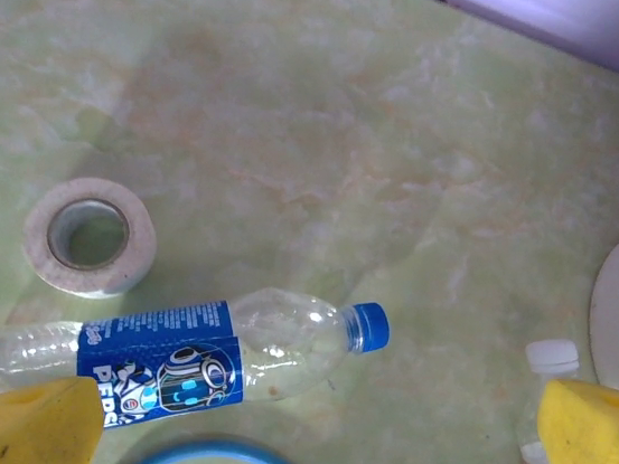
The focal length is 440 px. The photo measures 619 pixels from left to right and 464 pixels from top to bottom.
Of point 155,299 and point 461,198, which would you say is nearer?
point 155,299

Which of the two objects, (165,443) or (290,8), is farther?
(290,8)

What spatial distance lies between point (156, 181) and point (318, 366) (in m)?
0.163

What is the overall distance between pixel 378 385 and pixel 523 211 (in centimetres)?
19.3

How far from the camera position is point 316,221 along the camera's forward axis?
321 mm

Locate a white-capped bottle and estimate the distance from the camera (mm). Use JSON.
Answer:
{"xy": [549, 366], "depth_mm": 298}

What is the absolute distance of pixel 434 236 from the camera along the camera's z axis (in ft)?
1.124

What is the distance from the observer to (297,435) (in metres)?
0.283

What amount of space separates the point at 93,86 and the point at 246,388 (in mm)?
229

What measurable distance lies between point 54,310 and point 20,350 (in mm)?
28

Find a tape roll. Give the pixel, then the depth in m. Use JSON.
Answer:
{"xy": [90, 236], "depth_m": 0.280}

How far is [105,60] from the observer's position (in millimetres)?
311

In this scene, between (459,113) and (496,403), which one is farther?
(459,113)

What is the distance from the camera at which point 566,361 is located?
29.5cm

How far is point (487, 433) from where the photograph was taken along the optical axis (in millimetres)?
315

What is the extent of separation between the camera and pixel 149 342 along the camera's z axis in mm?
224

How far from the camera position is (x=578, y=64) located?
1.399 feet

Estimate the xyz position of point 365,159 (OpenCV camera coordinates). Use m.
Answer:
(0.044, -0.057, 0.344)

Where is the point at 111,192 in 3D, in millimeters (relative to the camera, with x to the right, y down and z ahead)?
(-115, -23, 255)
